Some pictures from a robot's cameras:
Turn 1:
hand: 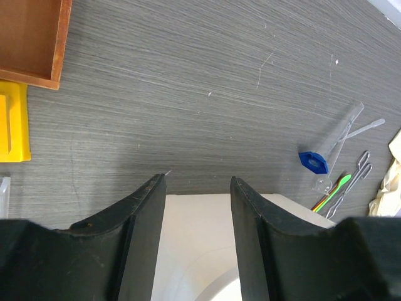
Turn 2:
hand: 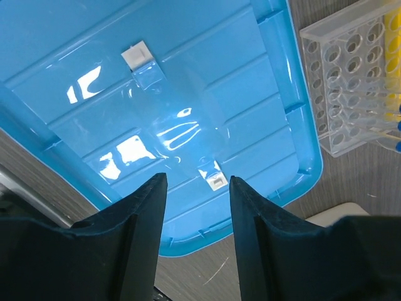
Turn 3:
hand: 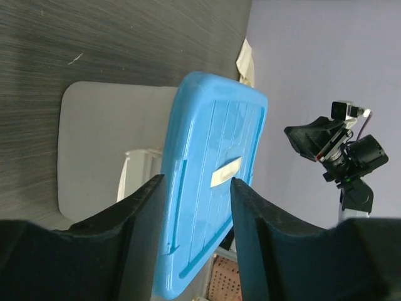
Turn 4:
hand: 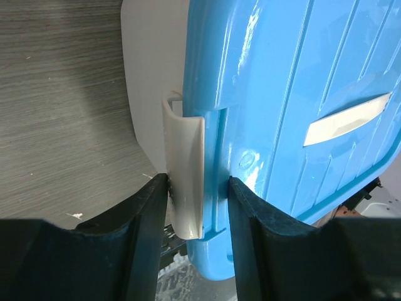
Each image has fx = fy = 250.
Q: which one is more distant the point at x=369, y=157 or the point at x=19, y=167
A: The farther one is the point at x=369, y=157.
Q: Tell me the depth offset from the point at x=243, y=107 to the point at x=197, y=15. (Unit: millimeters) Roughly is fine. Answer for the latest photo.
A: Just about -29 mm.
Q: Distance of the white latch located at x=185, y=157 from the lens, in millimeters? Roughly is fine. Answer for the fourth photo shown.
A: It's about 123 mm away.
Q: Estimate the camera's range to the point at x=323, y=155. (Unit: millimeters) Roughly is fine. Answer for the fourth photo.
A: It's about 214 mm away.
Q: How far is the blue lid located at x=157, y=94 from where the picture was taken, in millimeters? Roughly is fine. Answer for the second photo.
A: About 210 mm from the camera.
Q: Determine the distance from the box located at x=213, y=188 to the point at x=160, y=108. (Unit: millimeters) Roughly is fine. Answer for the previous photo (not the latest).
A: Around 132 mm, point to point.
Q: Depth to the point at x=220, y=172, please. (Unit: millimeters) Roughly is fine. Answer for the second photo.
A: I'd estimate 274 mm.
